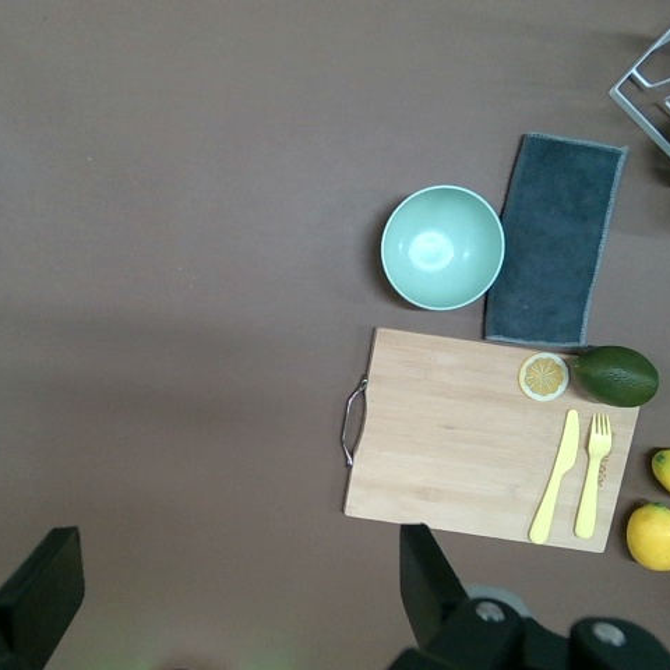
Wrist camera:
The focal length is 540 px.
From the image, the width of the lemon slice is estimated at 0.056 metres.
